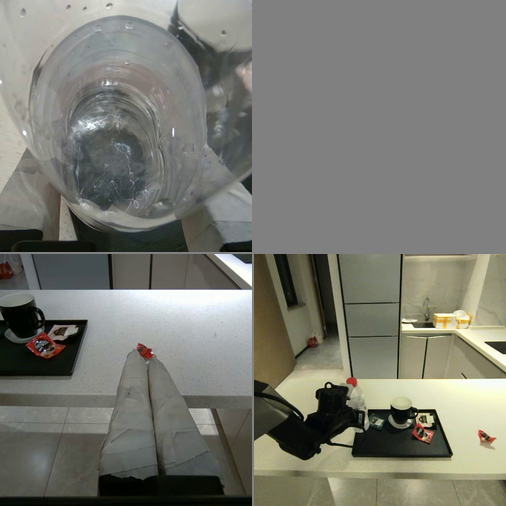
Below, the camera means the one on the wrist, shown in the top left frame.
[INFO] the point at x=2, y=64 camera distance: 327 millimetres
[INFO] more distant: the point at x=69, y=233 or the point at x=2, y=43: the point at x=2, y=43
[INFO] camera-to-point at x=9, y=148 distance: 278 millimetres
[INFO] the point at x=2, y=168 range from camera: 267 millimetres
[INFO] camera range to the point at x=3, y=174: 264 millimetres
